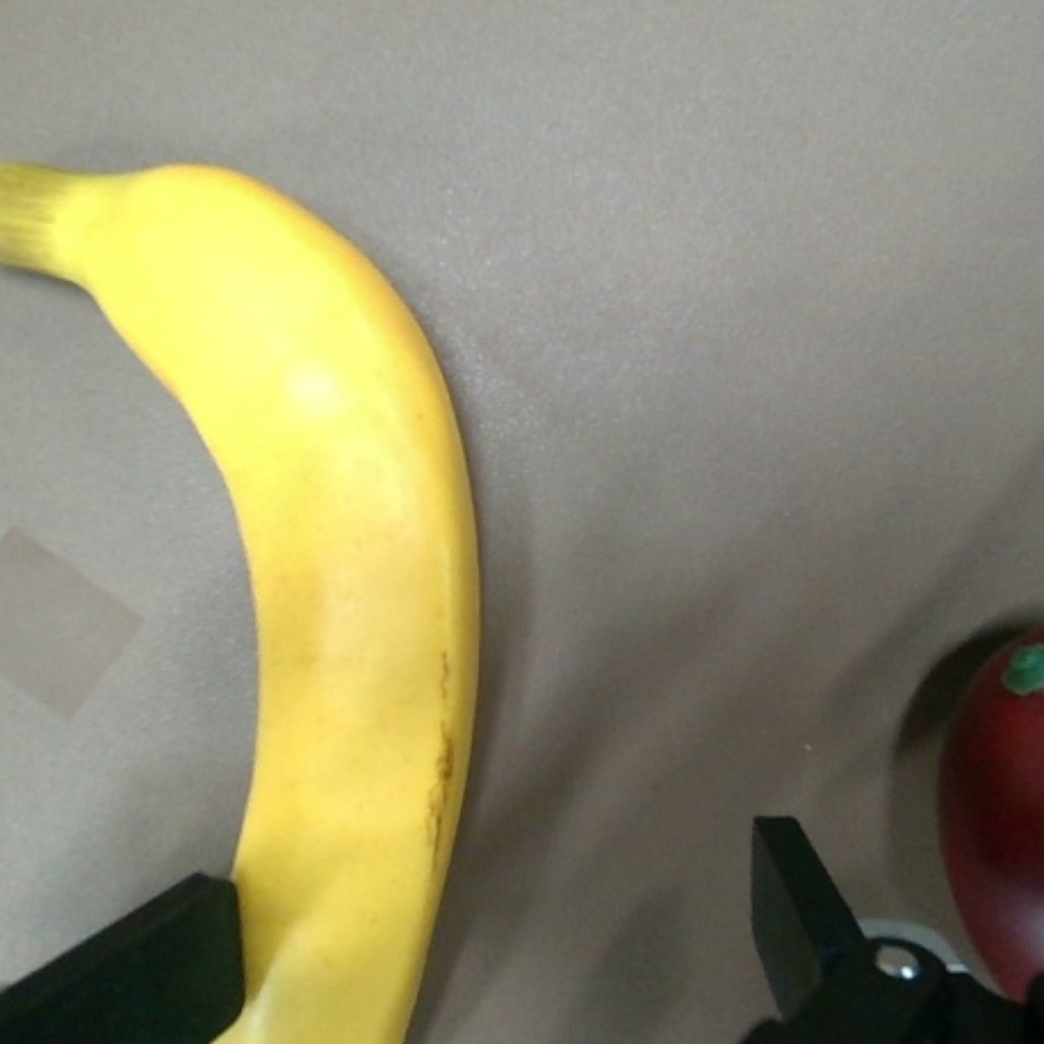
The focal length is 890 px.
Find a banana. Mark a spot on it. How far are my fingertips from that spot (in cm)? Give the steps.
Where the fingertips would meet: pixel (496, 840), depth: about 16.4 cm
Banana: pixel (299, 365), depth: about 12.5 cm
Forward = object depth - fingertip depth = 12.5 - 16.4 = -3.9 cm
Right of the fingertips: about -2.5 cm
Down from the fingertips: about -8.2 cm
Distance = sqrt(forward^2 + right^2 + down^2) = sqrt((-3.9)^2 + (-2.5)^2 + (-8.2)^2) = 9.4 cm
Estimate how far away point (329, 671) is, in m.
0.12
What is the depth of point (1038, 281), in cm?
16.6
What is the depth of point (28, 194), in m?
0.14
